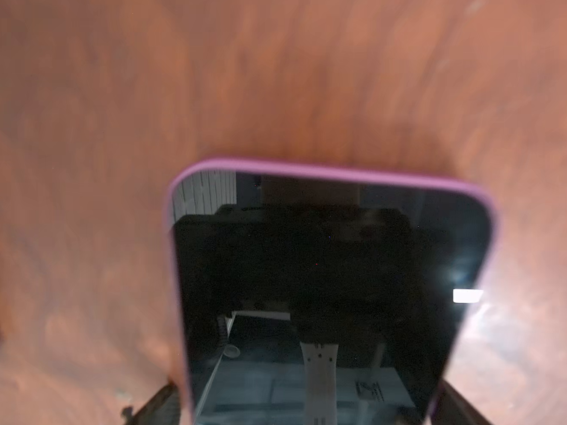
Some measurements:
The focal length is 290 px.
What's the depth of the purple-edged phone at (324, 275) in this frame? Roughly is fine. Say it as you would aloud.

Three inches.

